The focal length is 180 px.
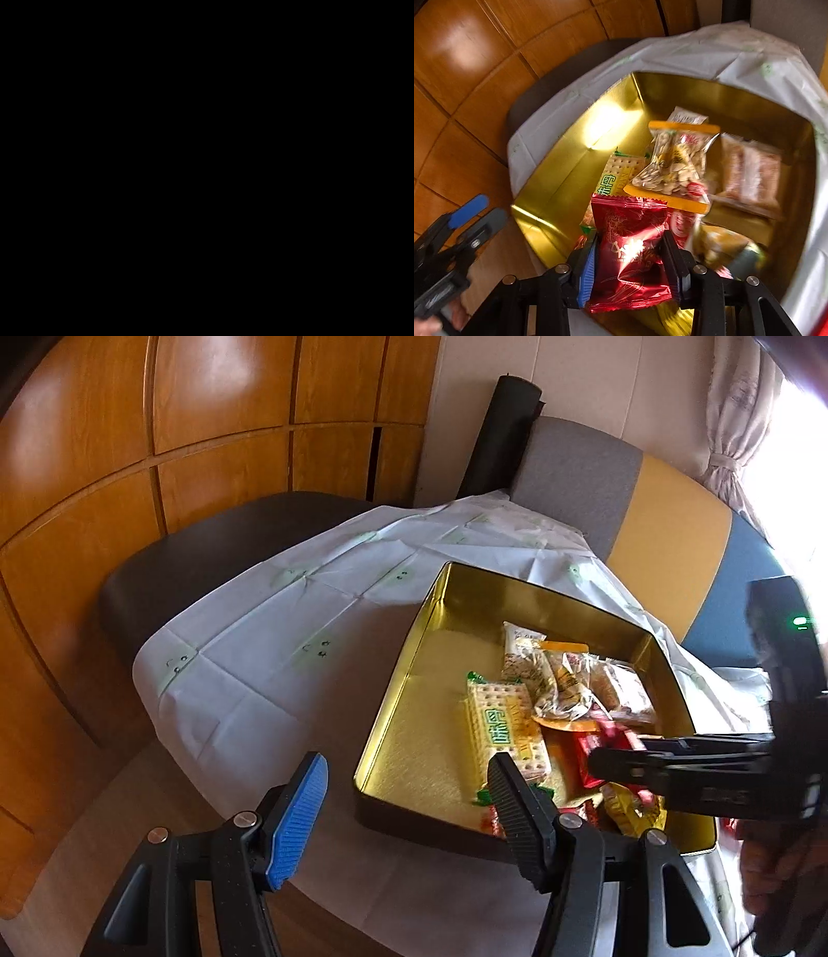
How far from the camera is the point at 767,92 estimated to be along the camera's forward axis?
0.212 meters

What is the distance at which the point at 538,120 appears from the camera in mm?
399

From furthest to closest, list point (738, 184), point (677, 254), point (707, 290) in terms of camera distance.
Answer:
1. point (738, 184)
2. point (677, 254)
3. point (707, 290)

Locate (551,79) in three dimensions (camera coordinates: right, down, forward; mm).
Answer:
(-245, -317, 556)

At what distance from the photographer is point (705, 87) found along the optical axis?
0.209 meters

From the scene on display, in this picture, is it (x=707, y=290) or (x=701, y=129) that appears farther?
(x=701, y=129)

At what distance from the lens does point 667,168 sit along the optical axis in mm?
170

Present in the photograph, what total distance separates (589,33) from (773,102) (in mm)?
825

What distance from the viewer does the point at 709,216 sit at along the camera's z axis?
16.0 centimetres

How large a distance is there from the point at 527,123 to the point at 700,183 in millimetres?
426

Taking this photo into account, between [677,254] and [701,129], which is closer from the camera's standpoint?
[677,254]

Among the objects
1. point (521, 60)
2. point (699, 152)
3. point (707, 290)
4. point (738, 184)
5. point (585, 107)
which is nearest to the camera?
point (707, 290)

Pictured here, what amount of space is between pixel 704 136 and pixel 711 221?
0.282 ft

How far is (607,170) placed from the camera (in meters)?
0.210

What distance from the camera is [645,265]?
9.5 centimetres

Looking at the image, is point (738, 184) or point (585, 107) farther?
point (585, 107)

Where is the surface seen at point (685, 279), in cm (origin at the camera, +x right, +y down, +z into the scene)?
(2.8, 4.8, 6.5)

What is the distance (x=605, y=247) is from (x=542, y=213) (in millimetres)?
171

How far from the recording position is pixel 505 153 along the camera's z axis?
2.466ft

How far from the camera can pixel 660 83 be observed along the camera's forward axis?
0.253 m

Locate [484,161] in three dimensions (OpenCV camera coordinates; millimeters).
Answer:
(-654, -50, 688)

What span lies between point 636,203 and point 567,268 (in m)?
0.056

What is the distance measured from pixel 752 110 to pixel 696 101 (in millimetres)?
84
